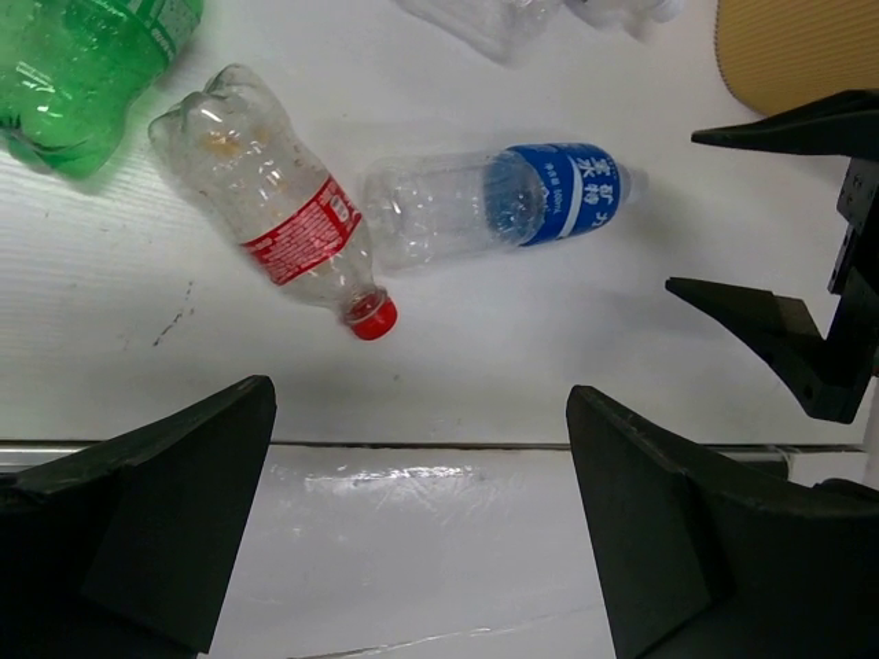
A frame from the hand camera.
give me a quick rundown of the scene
Several plastic bottles are lying on a white surface, including a green one, one with a red label and one with a blue label. Black gripper fingers come in from the bottom corners, and another black two-pronged tool reaches in from the right. There's a tan ribbed piece in the top right corner.

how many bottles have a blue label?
just one

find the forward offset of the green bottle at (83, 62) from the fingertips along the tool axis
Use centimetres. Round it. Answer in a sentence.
The remaining forward travel before the fingers are even with the green bottle at (83, 62) is 13cm.

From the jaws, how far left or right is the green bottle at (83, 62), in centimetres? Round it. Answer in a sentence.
Taken left-right from the claw, the green bottle at (83, 62) is located 14cm to the left.

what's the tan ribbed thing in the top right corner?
looks like a piece of corrugated cardboard

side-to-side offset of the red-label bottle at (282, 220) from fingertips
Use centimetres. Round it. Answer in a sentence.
Measured sideways from the fingers, the position of the red-label bottle at (282, 220) is 7cm to the left.

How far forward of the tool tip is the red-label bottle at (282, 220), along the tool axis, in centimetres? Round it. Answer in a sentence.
Depth-wise, along the approach, the red-label bottle at (282, 220) lies in front of the fingers by 13cm.

